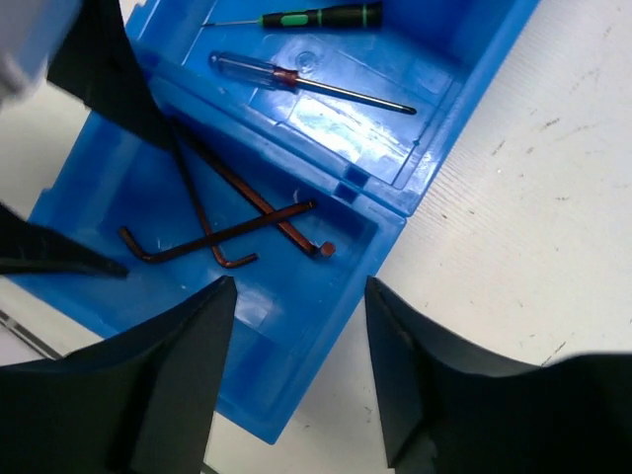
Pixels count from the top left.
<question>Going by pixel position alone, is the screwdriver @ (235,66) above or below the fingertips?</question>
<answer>Above.</answer>
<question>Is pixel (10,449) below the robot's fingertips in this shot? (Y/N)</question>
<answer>Y.</answer>
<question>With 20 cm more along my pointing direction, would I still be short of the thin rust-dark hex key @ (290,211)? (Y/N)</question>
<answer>N.</answer>
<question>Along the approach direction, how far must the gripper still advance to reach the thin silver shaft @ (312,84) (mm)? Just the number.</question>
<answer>212</answer>
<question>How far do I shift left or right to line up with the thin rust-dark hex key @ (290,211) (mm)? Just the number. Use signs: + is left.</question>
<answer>15</answer>
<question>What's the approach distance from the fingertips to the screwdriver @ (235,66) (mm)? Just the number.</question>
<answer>227</answer>
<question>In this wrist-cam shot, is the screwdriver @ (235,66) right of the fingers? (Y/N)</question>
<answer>N.</answer>
